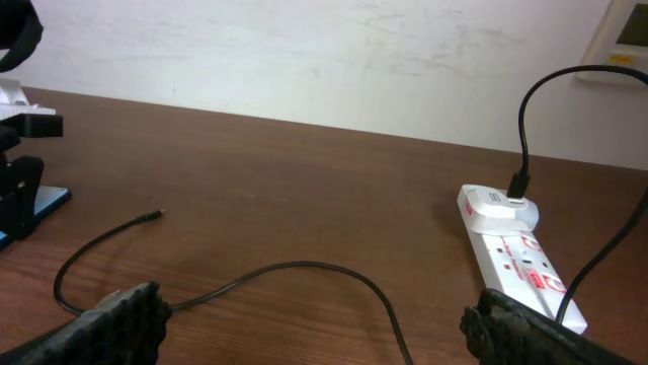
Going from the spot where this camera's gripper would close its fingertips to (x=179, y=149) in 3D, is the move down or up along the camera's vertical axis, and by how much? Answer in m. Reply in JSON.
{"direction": "up", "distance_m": 0.083}

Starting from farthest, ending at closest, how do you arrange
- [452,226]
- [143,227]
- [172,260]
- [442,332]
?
[452,226]
[143,227]
[172,260]
[442,332]

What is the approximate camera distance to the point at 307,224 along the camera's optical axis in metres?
0.37

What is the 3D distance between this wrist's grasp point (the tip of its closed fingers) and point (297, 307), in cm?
19.8

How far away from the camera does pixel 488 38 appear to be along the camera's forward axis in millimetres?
511

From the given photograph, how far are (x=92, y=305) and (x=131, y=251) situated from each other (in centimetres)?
6.1

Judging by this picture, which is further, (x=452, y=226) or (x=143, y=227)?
(x=452, y=226)

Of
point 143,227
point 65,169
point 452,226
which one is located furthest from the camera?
point 65,169

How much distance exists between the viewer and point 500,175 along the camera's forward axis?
0.52 m

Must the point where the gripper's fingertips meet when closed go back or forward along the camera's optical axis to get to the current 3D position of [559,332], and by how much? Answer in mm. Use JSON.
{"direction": "back", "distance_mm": 29}

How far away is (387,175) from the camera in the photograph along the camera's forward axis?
48.3cm

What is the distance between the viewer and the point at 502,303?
8.2cm

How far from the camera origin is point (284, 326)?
26.2cm

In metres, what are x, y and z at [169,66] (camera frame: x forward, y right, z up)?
(0.598, -0.277, 0.210)

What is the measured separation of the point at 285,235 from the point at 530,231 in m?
0.26

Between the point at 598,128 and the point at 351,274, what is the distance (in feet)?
1.79

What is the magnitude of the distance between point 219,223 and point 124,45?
17.45 inches

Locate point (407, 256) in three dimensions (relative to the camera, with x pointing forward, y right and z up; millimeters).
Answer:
(343, 90, -78)

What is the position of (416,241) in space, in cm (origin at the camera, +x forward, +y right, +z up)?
(36.4, 10.6, -6.7)

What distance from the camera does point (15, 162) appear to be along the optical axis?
284mm

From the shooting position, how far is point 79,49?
1.972ft

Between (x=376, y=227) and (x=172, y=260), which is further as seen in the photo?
(x=376, y=227)

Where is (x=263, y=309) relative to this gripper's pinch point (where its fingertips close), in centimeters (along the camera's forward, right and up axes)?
(17.8, -4.8, -7.2)

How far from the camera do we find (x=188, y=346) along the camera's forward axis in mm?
241

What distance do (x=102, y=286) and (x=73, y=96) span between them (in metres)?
0.53

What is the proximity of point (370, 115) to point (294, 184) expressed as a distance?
237 millimetres
